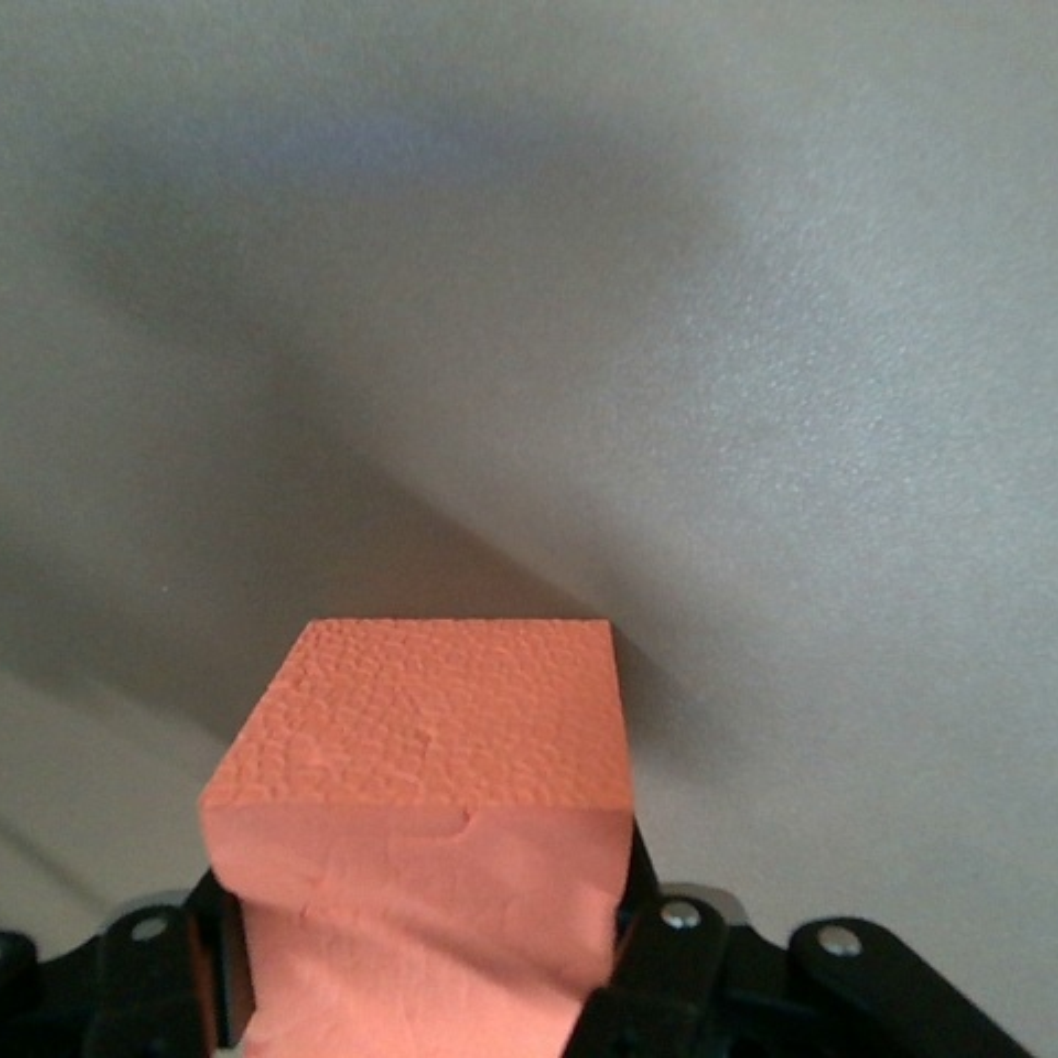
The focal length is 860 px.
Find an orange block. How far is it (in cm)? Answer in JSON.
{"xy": [417, 803], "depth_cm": 11.8}
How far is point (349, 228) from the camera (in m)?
0.151
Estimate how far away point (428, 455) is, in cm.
16.3
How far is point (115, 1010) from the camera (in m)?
0.093
